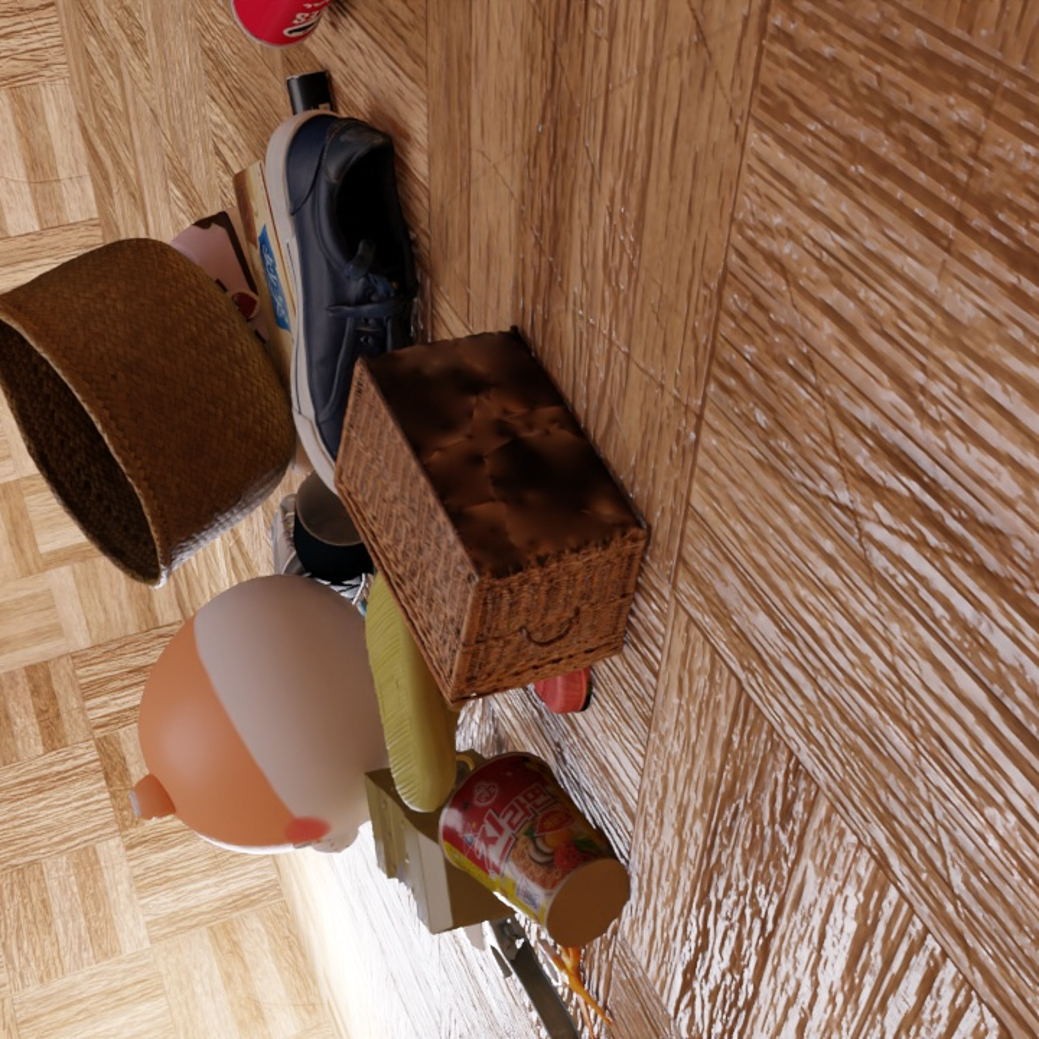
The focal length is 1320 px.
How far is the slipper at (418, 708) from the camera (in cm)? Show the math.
Edges: (381, 574), (428, 812)
Actual size across the line of sight ≈ 17.4 cm
Apparent size = sqrt((428 - 381)^2 + (812 - 574)^2) = 243 px
Depth = focal length * actual size / apparent size = 1320 * 17.4 / 243 = 94.5 cm
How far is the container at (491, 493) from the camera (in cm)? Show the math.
Edges: (400, 348), (572, 672)
Actual size across the line of sight ≈ 21.4 cm
Apparent size = sqrt((572 - 400)^2 + (672 - 348)^2) = 367 px
Depth = focal length * actual size / apparent size = 1320 * 21.4 / 367 = 77.0 cm
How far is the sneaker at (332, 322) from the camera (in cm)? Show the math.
Edges: (291, 118), (334, 489)
Actual size across the line of sight ≈ 26.8 cm
Apparent size = sqrt((334 - 291)^2 + (489 - 118)^2) = 373 px
Depth = focal length * actual size / apparent size = 1320 * 26.8 / 373 = 94.8 cm
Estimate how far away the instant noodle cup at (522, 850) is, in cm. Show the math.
Edges: (459, 783), (623, 908)
Actual size across the line of sight ≈ 14.1 cm
Apparent size = sqrt((623 - 459)^2 + (908 - 783)^2) = 206 px
Depth = focal length * actual size / apparent size = 1320 * 14.1 / 206 = 90.3 cm
